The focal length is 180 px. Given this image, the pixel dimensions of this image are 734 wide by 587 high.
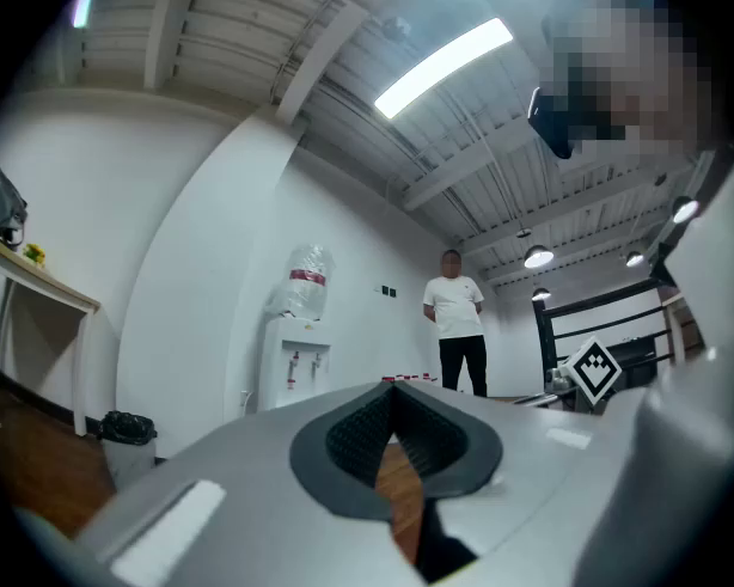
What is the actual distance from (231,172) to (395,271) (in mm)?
1716

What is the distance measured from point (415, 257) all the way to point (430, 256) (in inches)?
16.12

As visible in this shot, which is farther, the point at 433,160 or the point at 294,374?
the point at 433,160

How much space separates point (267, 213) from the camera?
1.214 metres

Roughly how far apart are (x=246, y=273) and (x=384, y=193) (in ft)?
6.054

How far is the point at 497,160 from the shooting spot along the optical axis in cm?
137.2

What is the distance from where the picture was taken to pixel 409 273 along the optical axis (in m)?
2.126

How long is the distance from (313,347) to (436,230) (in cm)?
274.8

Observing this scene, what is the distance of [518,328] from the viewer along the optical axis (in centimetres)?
378.4

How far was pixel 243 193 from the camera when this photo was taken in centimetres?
90.1

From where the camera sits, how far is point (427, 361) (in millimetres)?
1975

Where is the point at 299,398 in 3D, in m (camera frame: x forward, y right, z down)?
(0.720, -0.308, 0.483)

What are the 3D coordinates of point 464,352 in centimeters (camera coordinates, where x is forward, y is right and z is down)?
(146.7, 88.3, 52.9)

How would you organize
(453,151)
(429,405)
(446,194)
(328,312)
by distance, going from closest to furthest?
(429,405)
(328,312)
(453,151)
(446,194)

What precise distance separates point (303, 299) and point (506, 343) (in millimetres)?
5148

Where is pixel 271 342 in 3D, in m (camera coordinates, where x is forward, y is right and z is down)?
(0.735, -0.428, 0.221)

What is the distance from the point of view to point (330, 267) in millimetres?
1033

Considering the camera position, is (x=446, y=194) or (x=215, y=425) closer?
(x=215, y=425)

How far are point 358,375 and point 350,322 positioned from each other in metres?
0.453

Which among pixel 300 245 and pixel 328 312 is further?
pixel 328 312

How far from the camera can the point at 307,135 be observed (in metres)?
1.556

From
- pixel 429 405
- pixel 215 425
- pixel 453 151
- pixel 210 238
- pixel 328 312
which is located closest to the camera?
pixel 429 405

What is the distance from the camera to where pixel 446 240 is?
2.961 meters
